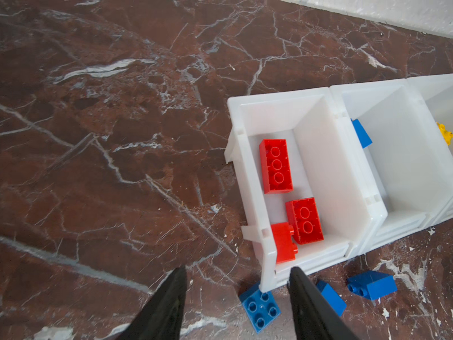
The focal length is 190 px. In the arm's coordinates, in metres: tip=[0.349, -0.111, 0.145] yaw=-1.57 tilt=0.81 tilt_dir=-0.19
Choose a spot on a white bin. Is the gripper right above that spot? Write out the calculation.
White bin: at (298, 117)
Spot straight below the gripper: (212, 255)
Offset right in the picture ≈ 0.102 m
Offset up in the picture ≈ 0.157 m
Picture right, in the arm's axes = (cos(yaw), sin(yaw)) = (cos(-1.57), sin(-1.57)) = (0.001, -1.000)
Picture up, in the arm's axes = (-sin(yaw), cos(yaw)) = (1.000, 0.001)
Move = offset right * picture right + offset up * picture up = 0.102 * (0.001, -1.000) + 0.157 * (1.000, 0.001) = (0.157, -0.102) m
New position = tip + move = (0.349, -0.111) + (0.157, -0.102) = (0.506, -0.213) m
Length of the move = sqrt(0.157^2 + (-0.102)^2) = 0.187 m
Lined up (within 0.02 m)? 0.187 >= 0.02, so no
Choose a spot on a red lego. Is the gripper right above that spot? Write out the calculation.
Red lego: at (273, 148)
Spot straight below the gripper: (212, 255)
Offset right in the picture ≈ 0.071 m
Offset up in the picture ≈ 0.120 m
Picture right, in the arm's axes = (cos(yaw), sin(yaw)) = (cos(-1.57), sin(-1.57)) = (0.001, -1.000)
Picture up, in the arm's axes = (-sin(yaw), cos(yaw)) = (1.000, 0.001)
Move = offset right * picture right + offset up * picture up = 0.071 * (0.001, -1.000) + 0.120 * (1.000, 0.001) = (0.120, -0.071) m
New position = tip + move = (0.349, -0.111) + (0.120, -0.071) = (0.469, -0.182) m
Length of the move = sqrt(0.120^2 + (-0.071)^2) = 0.139 m
Lined up (within 0.02 m)? 0.139 >= 0.02, so no
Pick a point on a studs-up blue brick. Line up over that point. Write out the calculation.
Studs-up blue brick: at (258, 302)
Spot straight below the gripper: (212, 255)
Offset right in the picture ≈ 0.049 m
Offset up in the picture ≈ -0.043 m
Picture right, in the arm's axes = (cos(yaw), sin(yaw)) = (cos(-1.57), sin(-1.57)) = (0.001, -1.000)
Picture up, in the arm's axes = (-sin(yaw), cos(yaw)) = (1.000, 0.001)
Move = offset right * picture right + offset up * picture up = 0.049 * (0.001, -1.000) + (-0.043) * (1.000, 0.001) = (-0.043, -0.049) m
New position = tip + move = (0.349, -0.111) + (-0.043, -0.049) = (0.306, -0.160) m
Length of the move = sqrt((-0.043)^2 + (-0.049)^2) = 0.065 m
Lined up before moving (within 0.02 m)? 0.065 >= 0.02, so no
